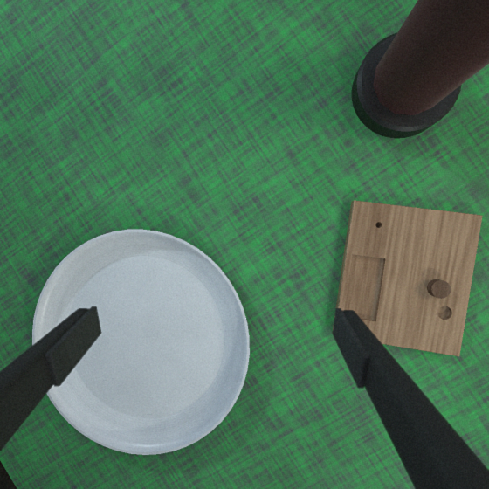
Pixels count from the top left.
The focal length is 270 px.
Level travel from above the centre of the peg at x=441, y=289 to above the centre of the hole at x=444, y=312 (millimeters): 25
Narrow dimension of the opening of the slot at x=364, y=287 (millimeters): 31
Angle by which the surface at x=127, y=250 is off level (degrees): 17
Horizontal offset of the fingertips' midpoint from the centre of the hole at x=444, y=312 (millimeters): 185
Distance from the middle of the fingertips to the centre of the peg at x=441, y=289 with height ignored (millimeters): 174
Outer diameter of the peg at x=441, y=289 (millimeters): 17
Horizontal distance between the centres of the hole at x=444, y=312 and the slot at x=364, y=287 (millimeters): 76
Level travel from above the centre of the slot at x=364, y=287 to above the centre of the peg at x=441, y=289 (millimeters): 65
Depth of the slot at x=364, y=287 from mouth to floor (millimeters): 4
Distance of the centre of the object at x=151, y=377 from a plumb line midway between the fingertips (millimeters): 138
